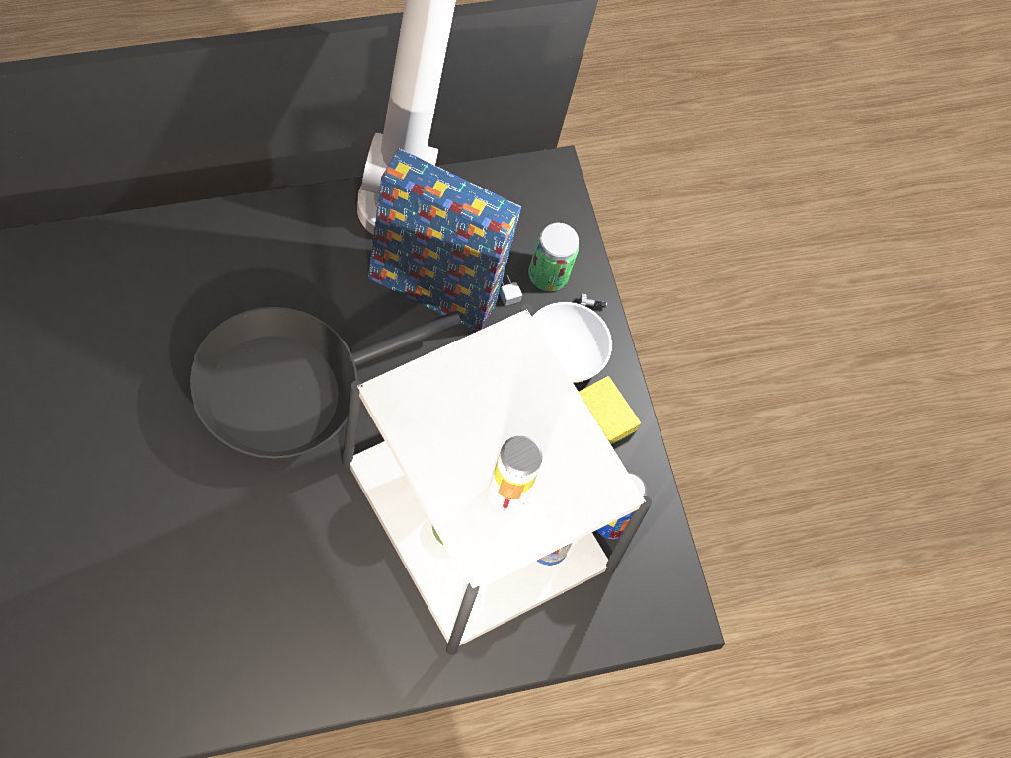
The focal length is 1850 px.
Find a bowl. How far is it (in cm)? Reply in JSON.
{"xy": [576, 339], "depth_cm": 278.6}
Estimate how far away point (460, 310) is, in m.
2.743
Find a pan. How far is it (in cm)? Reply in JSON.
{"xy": [283, 378], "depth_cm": 269.7}
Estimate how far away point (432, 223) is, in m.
2.567
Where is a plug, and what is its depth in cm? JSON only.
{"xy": [510, 293], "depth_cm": 278.4}
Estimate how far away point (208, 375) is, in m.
2.676
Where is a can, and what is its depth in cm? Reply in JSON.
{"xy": [514, 474], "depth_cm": 225.4}
